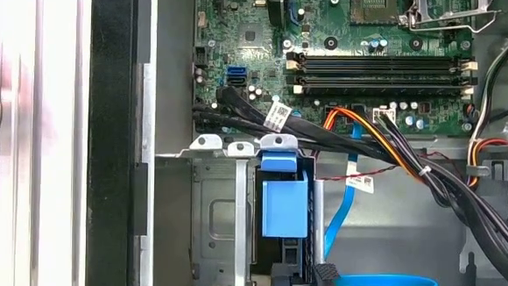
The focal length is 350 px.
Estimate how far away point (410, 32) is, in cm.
30.6
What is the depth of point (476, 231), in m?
0.209
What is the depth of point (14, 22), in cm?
33.1
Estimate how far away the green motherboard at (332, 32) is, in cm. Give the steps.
Real size: about 24.1 cm
Endpoints: (196, 31), (470, 34)
Size in the image = sqrt((470 - 196)^2 + (34 - 31)^2) = 274 px
Depth = focal length * real size / size in the image = 350 * 24.1 / 274 = 30.8 cm
